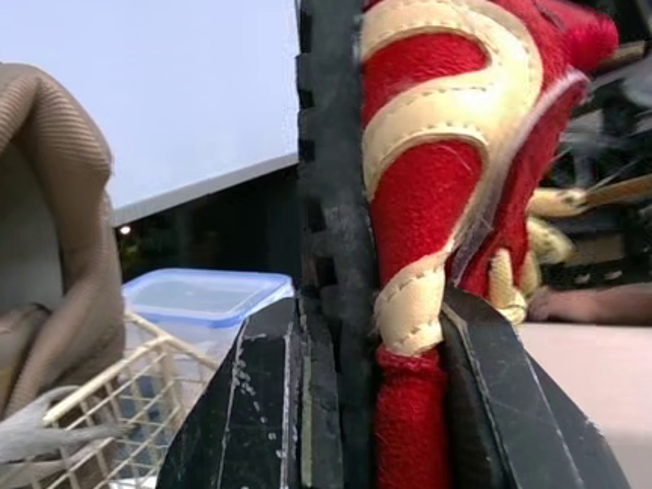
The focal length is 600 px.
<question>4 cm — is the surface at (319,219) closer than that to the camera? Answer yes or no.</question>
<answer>no</answer>
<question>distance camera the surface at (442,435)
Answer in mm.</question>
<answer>68</answer>
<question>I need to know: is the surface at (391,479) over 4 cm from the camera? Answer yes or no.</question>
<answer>yes</answer>
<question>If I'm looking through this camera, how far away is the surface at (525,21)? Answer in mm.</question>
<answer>95</answer>
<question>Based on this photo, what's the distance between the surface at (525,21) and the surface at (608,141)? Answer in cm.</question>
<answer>8.3</answer>
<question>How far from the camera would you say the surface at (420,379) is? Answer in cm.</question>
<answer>7.2</answer>
